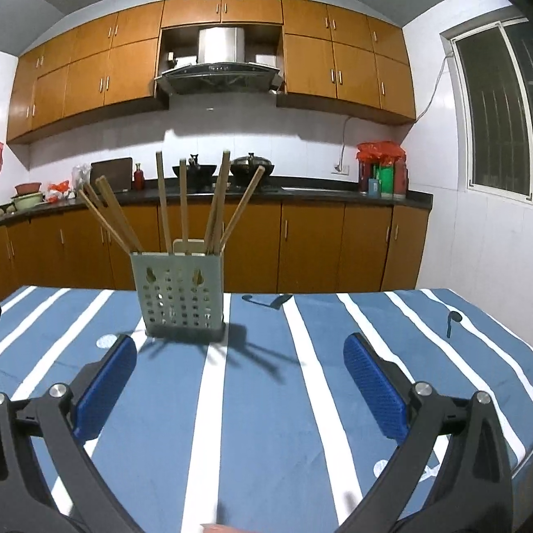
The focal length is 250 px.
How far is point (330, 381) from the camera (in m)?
0.29
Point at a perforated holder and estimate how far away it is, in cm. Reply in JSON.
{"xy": [179, 289], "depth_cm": 35.0}
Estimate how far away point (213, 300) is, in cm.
35.5
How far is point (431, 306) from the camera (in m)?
0.46
